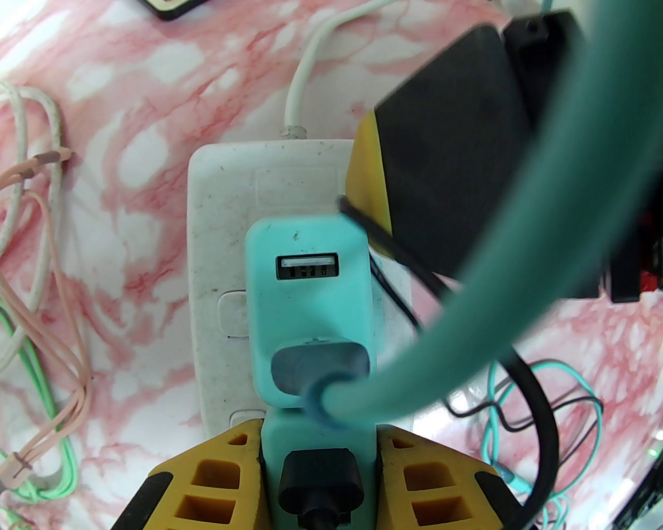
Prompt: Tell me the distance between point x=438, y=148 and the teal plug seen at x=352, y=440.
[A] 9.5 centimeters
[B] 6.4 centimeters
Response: [B] 6.4 centimeters

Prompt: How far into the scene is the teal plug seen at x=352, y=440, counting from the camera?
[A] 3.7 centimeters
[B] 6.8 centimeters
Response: [B] 6.8 centimeters

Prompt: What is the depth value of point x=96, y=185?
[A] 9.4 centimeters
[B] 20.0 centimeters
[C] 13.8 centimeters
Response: [C] 13.8 centimeters

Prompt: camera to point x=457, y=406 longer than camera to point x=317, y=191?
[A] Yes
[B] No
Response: [A] Yes

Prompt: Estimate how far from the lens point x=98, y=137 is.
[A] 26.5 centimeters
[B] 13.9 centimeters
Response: [B] 13.9 centimeters

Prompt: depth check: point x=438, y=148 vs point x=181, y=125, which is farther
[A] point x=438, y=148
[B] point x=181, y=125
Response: [B] point x=181, y=125

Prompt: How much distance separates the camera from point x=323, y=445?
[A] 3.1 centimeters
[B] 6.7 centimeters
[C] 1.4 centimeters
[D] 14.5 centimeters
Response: [B] 6.7 centimeters

